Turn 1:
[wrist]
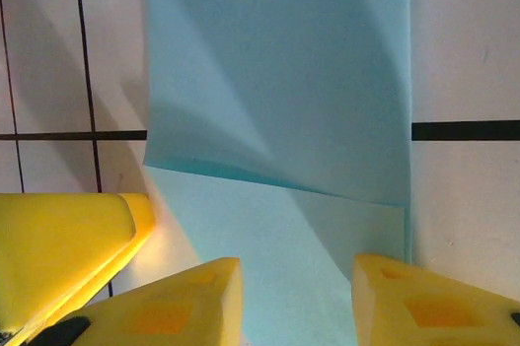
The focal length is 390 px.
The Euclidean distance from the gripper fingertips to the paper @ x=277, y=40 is 0.061 metres.
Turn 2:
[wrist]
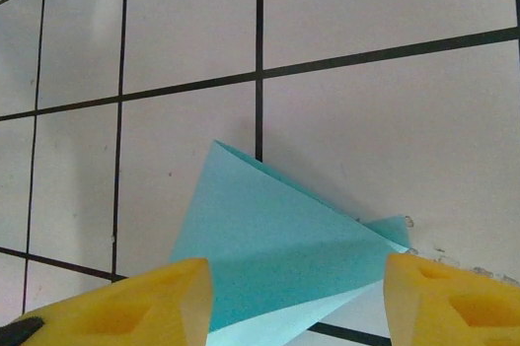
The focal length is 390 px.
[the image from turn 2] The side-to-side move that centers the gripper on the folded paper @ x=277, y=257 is 0.006 metres to the left.
